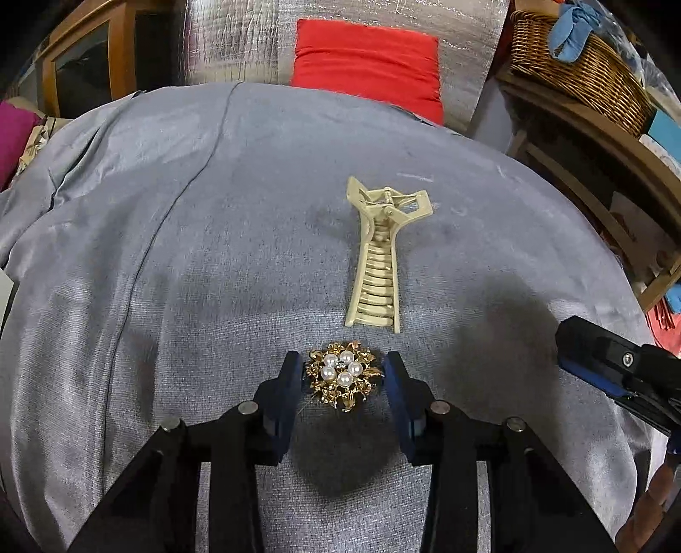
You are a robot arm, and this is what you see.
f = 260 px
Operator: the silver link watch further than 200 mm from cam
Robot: I can't answer that: there isn't a silver link watch in the photo.
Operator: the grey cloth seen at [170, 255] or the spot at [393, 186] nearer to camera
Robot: the grey cloth seen at [170, 255]
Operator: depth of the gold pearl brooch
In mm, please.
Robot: 116 mm
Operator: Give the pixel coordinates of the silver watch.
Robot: I'd need a view that shows the silver watch, and this one doesn't.
